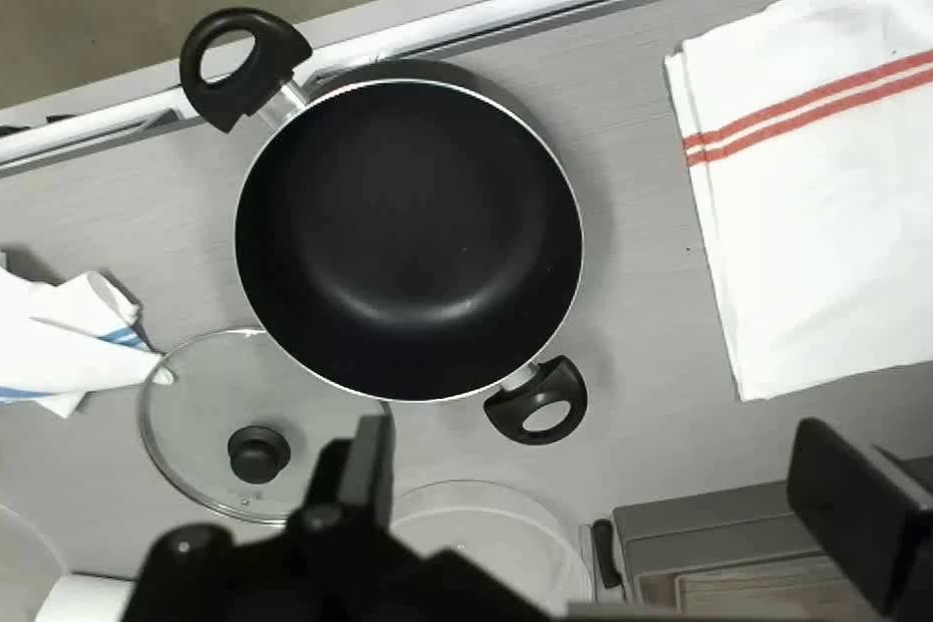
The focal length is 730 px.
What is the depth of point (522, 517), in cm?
74.5
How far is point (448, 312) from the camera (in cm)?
63.7
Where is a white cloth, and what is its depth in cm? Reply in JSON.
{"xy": [837, 93], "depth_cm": 53.8}
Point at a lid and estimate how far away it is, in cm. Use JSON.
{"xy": [244, 417], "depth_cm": 71.5}
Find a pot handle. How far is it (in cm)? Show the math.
Pixel: (558, 385)
Edges: (503, 433), (583, 380)
Apparent size = sqrt((583 - 503)^2 + (433 - 380)^2) = 96 px
Real size ≈ 7.8 cm
Distance from the camera = focal length * real size / apparent size = 730 * 7.8 / 96 = 59.3 cm
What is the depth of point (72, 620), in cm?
79.7
